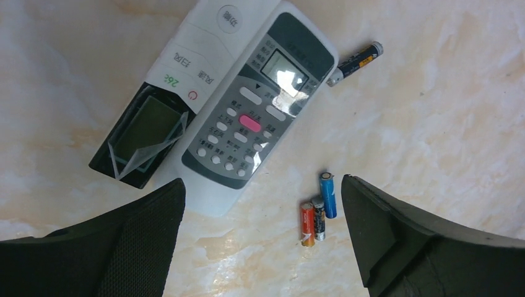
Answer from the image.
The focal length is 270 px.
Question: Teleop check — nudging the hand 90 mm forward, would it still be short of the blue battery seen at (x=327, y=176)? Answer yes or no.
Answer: no

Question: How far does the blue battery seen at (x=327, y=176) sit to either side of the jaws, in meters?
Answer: right: 0.047

